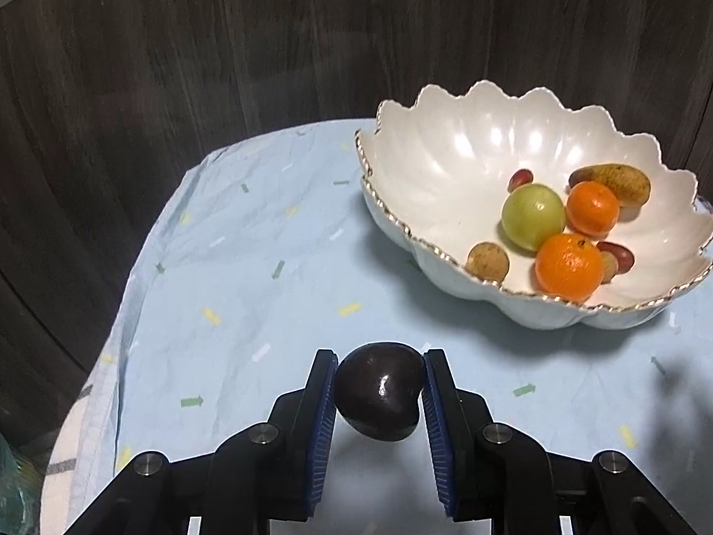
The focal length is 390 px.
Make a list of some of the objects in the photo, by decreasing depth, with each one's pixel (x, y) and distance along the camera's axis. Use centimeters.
- orange tangerine: [592, 209]; 27.0 cm
- green round fruit: [533, 213]; 25.1 cm
- orange tangerine: [568, 266]; 22.4 cm

